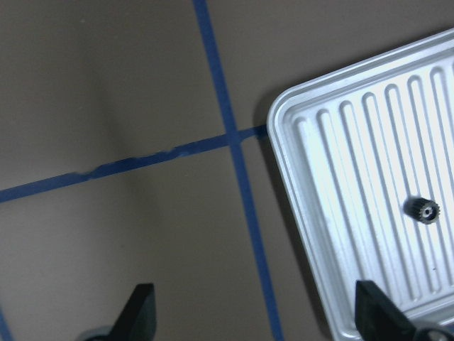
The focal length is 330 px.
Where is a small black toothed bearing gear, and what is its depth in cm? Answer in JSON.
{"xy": [423, 209], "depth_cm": 29.6}
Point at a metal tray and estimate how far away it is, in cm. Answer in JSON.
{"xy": [362, 136], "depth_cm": 28.8}
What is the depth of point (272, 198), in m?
0.296
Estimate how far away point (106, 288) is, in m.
0.302
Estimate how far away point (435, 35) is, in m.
0.270
